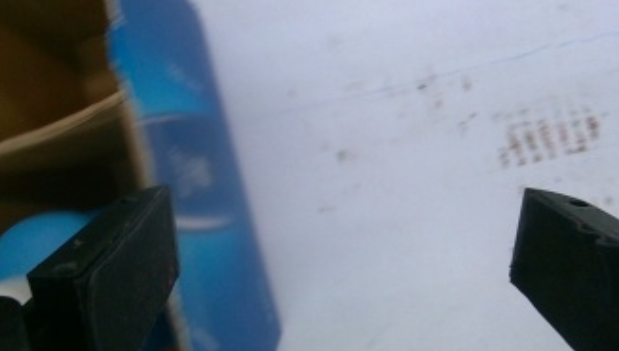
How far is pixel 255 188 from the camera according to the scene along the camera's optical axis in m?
0.305

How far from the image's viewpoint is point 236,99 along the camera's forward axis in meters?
0.303

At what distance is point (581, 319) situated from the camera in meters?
0.076

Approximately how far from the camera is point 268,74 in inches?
11.87

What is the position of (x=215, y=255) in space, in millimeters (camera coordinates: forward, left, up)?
(193, 44, -38)

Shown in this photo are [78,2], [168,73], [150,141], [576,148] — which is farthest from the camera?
[576,148]

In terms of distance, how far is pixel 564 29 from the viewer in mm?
294

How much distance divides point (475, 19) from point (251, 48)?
0.531 feet

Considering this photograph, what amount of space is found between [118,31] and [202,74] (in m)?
0.115

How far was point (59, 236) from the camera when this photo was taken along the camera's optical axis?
14.7 centimetres

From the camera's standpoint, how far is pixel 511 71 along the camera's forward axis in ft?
0.972

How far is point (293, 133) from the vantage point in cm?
30.2

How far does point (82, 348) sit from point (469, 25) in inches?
12.13

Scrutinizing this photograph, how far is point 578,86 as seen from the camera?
29.5 centimetres

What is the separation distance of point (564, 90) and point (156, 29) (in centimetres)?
27.4

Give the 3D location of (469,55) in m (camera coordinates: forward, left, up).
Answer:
(0.297, -0.115, 0.086)

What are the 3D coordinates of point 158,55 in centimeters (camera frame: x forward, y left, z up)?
(18.0, 6.6, 5.3)

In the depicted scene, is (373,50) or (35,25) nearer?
(35,25)

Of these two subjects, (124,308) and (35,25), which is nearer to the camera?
(124,308)

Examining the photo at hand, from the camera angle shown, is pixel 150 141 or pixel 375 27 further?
pixel 375 27

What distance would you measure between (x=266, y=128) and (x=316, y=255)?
0.330 feet

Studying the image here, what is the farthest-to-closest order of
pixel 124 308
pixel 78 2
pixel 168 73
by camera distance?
pixel 78 2
pixel 168 73
pixel 124 308

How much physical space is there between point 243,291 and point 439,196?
15.7cm
